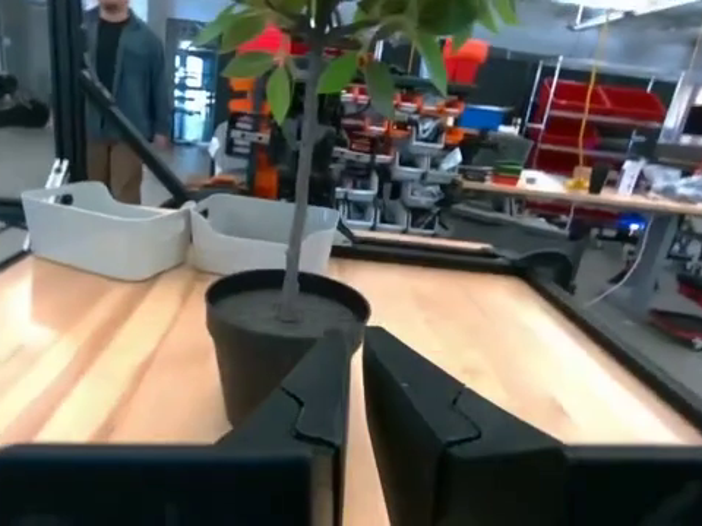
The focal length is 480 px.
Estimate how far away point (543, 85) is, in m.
4.746
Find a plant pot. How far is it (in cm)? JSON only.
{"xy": [262, 344], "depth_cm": 29.3}
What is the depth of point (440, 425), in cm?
6.2
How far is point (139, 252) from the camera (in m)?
0.566
